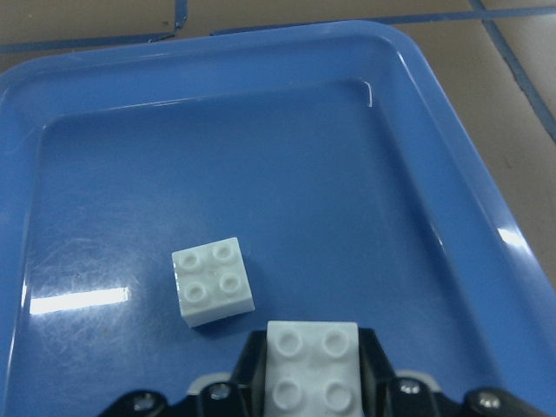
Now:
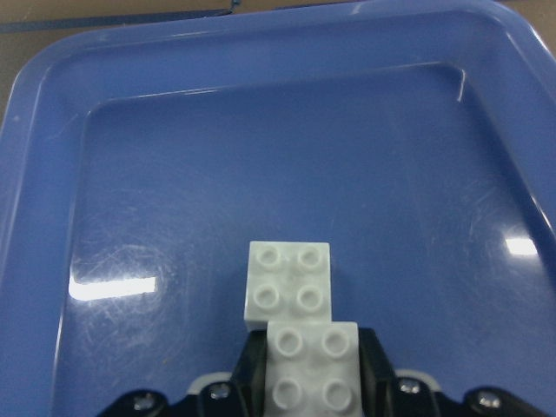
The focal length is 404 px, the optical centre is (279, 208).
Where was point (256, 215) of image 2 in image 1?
[187, 210]
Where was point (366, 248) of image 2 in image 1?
[277, 234]
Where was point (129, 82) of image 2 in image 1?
[80, 100]
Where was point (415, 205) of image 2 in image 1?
[321, 198]
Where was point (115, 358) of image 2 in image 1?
[64, 330]
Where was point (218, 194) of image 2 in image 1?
[155, 193]
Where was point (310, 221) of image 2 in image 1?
[232, 213]
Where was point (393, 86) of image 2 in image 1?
[310, 98]
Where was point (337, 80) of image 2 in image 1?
[262, 94]
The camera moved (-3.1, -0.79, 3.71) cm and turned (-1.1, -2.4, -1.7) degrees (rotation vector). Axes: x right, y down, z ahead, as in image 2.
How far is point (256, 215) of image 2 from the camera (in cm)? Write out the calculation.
Match in image 1: (187, 210)
Lens distortion: small
Without the rotation = (187, 210) rotated by (1.1, 2.4, 1.7) degrees = (205, 200)
Disparity in x = 205 − 256 = -51 px
Pixels from centre = 205 − 279 = -74 px
Depth = (focal length × move right − pixels from centre × move ahead) / disparity = (404 × (-3.1) − (-74) × 3.71) / (-51) = (-1252.4 − (-274.54)) / (-51) = -977.86 / (-51) = 19.2 cm
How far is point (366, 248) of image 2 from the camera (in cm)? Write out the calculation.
Match in image 1: (277, 234)
Lens distortion: small
Without the rotation = (277, 234) rotated by (1.1, 2.4, 1.7) degrees = (293, 226)
Disparity in x = 293 − 366 = -73 px
Pixels from centre = 293 − 279 = 14 px
Depth = (focal length × move right − pixels from centre × move ahead) / disparity = (404 × (-3.1) − 14 × 3.71) / (-73) = (-1252.4 − 51.94) / (-73) = -1304.34 / (-73) = 17.9 cm
